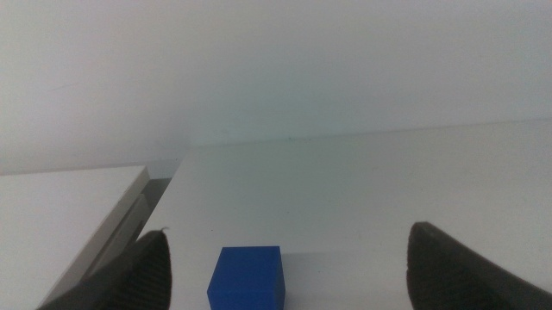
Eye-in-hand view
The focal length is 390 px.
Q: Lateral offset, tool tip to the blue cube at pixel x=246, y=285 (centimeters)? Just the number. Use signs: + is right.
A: -2.6
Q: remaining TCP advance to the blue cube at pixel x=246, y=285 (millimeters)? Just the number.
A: 140
